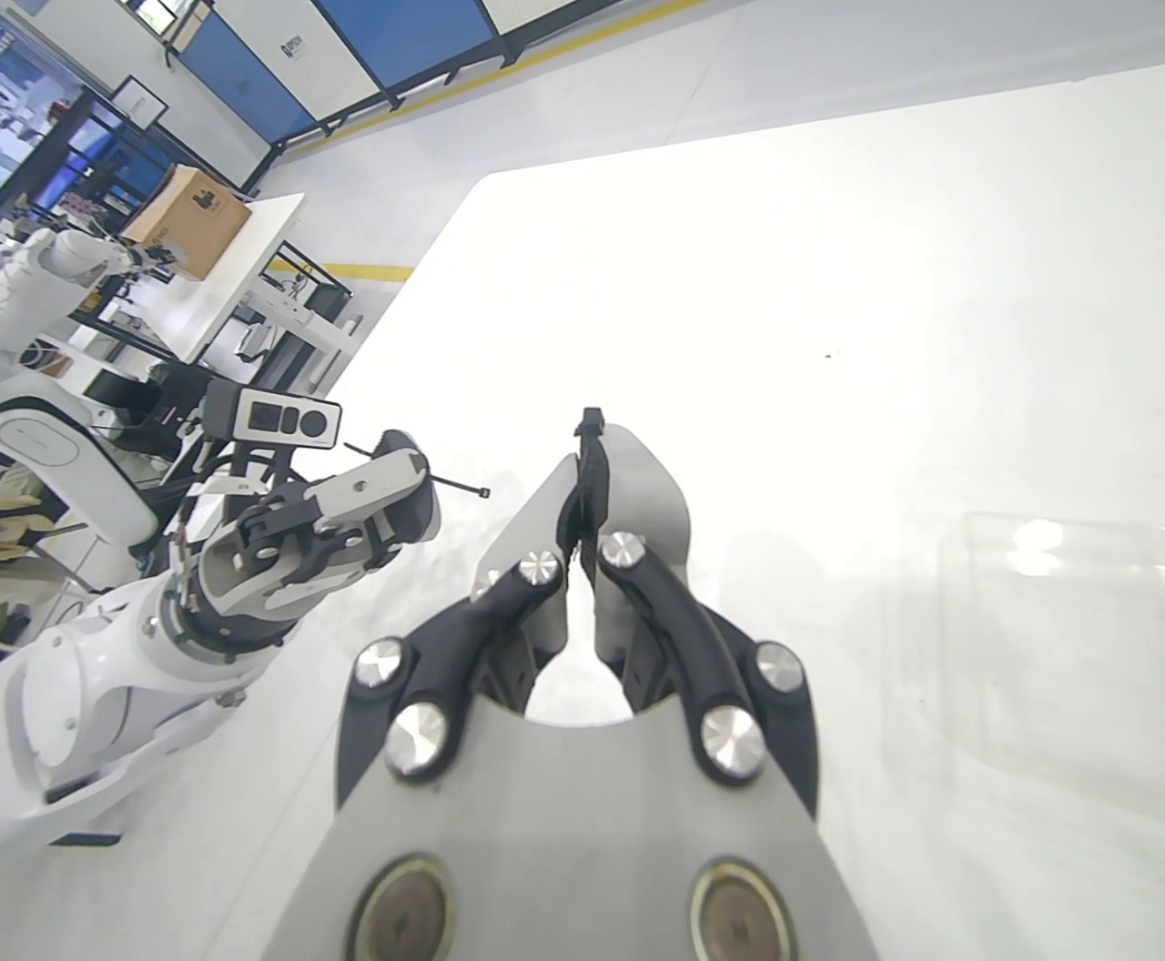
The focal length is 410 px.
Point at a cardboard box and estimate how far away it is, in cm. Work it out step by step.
Pixel: (192, 215)
Opposite edges: (168, 249), (216, 181)
Size in pixels = sqrt((216 - 168)^2 + (249 - 181)^2) = 83 px
Physical size ≈ 27.3 cm
Distance from the camera = focal length * physical size / size in pixels = 410 * 27.3 / 83 = 134.9 cm
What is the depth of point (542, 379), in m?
0.381
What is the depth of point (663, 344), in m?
0.338
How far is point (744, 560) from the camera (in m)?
0.245
